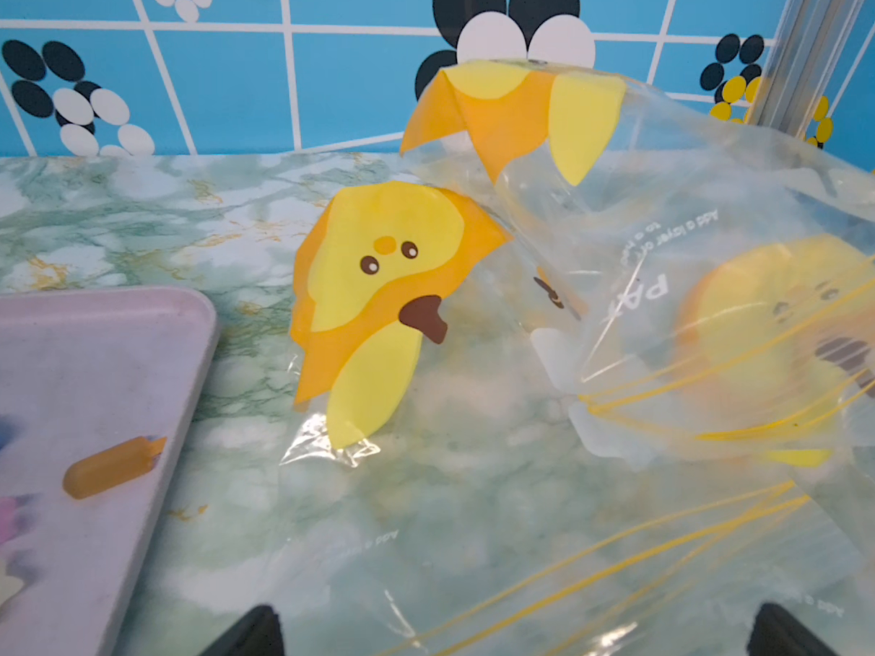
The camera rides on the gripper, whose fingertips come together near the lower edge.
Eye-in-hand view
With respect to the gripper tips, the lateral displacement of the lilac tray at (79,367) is 7.5 inches left.
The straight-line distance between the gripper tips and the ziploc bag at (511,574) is 3.2 inches.
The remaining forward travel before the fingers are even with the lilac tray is 5.0 inches.
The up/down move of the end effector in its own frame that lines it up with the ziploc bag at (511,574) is 2.1 inches down.
